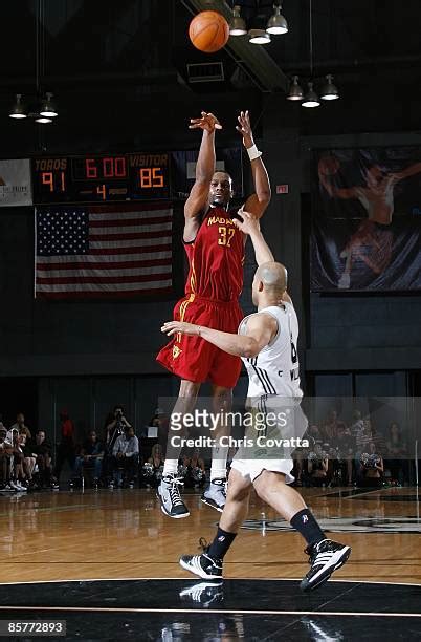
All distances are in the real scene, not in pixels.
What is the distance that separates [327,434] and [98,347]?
6.97m

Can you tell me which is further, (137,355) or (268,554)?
(137,355)

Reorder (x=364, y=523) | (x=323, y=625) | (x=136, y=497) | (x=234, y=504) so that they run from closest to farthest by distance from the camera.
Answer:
(x=323, y=625), (x=234, y=504), (x=364, y=523), (x=136, y=497)

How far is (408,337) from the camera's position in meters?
23.7

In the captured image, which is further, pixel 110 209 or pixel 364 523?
pixel 110 209

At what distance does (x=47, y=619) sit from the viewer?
5520mm

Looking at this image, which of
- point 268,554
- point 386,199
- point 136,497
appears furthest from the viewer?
point 386,199

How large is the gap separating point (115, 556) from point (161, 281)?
1593cm

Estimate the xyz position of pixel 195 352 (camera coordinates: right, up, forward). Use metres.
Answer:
(-0.12, -0.24, 7.61)

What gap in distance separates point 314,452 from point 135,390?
5.93 m

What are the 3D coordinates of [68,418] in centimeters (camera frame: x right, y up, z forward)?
(-355, -242, 2505)

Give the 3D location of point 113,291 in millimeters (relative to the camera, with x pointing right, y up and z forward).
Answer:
(-2378, 733, 24609)

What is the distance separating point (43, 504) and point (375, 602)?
11.6 metres

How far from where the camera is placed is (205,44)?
8.86 metres

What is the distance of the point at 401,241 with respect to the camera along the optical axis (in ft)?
75.0

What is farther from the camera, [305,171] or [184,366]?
[305,171]

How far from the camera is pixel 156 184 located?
2388cm

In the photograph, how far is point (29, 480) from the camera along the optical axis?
21.5 m

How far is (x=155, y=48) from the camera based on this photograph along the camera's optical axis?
81.0ft

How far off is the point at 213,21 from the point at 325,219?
14.6 m

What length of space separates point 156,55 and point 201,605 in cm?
2054

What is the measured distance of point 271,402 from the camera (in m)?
6.54

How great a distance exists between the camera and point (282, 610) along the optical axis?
578 centimetres
